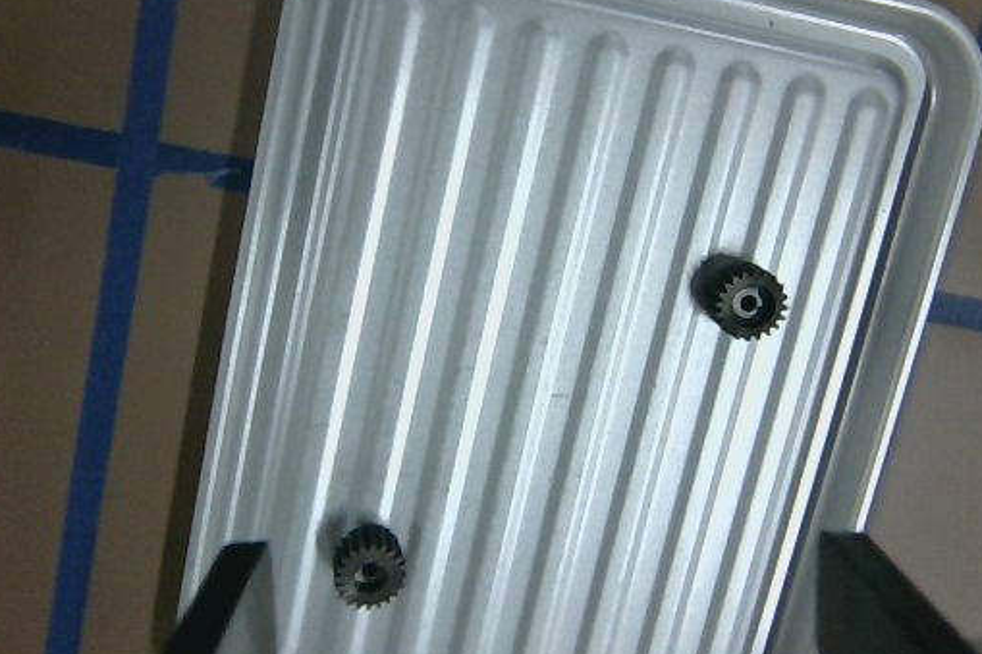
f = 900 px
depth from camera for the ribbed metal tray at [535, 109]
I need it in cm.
About 25.5 centimetres.
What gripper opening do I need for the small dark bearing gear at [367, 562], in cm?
Close to 2.1 centimetres.
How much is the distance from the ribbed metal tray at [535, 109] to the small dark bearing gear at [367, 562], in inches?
Looks like 5.5 inches.
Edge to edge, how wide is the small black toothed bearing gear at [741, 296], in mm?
Just about 28 millimetres.
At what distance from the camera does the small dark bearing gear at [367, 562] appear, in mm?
About 262 millimetres from the camera.
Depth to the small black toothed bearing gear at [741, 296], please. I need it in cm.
26.2 centimetres or so.
